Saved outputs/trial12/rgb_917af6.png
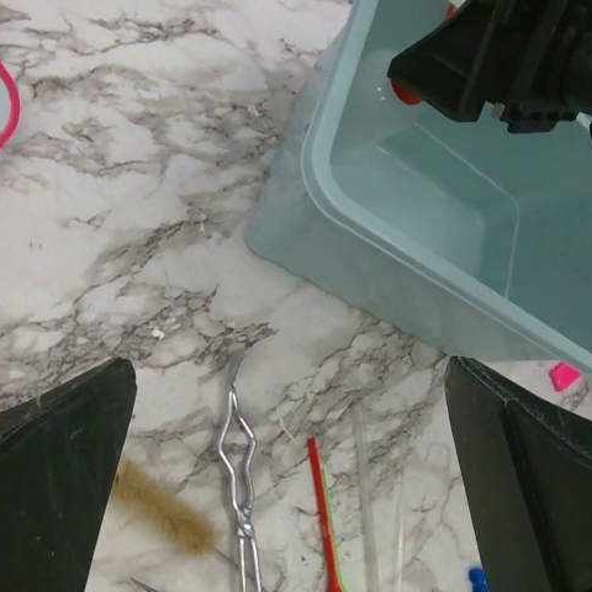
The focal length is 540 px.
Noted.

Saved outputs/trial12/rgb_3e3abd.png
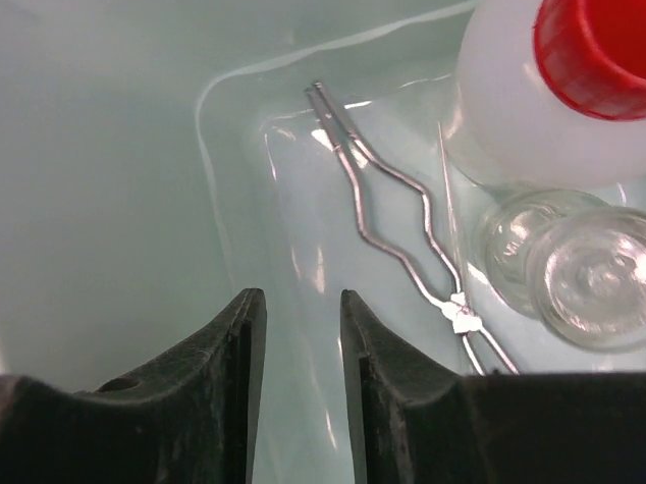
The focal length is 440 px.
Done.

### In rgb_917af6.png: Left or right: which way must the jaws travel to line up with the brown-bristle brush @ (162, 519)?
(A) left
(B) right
(A) left

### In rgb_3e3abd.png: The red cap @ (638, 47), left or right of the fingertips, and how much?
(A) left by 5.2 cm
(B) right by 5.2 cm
(B) right by 5.2 cm

